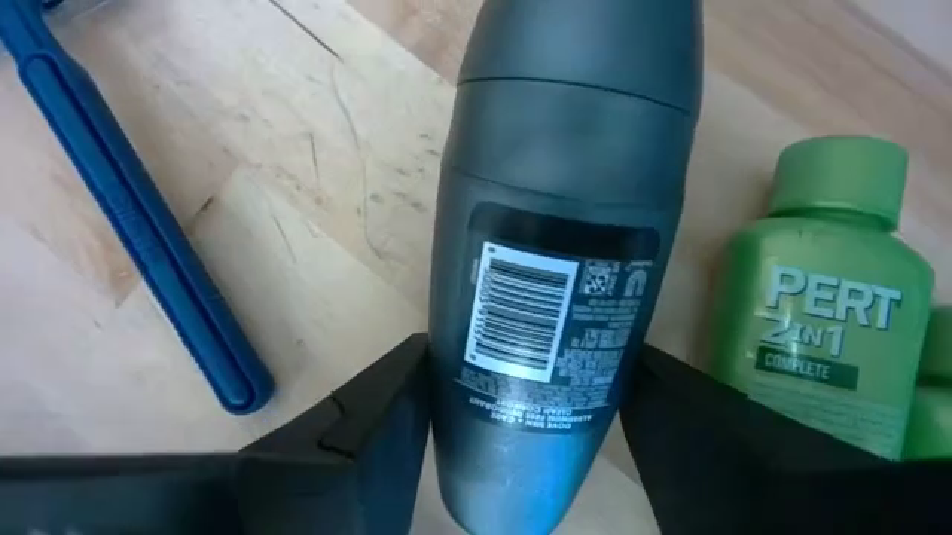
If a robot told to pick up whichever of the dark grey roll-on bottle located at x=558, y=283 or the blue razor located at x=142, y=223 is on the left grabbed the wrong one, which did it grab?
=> the dark grey roll-on bottle
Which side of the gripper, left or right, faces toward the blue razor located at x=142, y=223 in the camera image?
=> left
